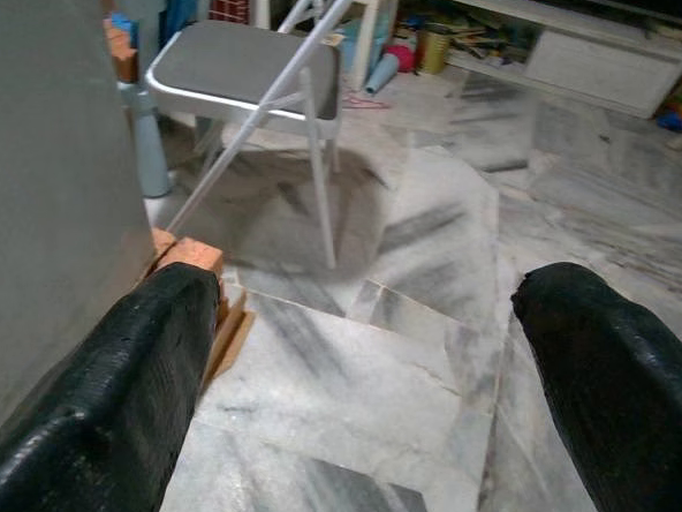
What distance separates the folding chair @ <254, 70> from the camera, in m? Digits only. 0.937
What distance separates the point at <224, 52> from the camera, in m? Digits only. 0.973
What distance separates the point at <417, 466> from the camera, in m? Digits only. 0.858
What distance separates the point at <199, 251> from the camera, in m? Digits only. 0.864
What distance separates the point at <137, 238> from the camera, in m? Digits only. 0.731
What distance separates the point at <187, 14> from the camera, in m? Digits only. 1.008
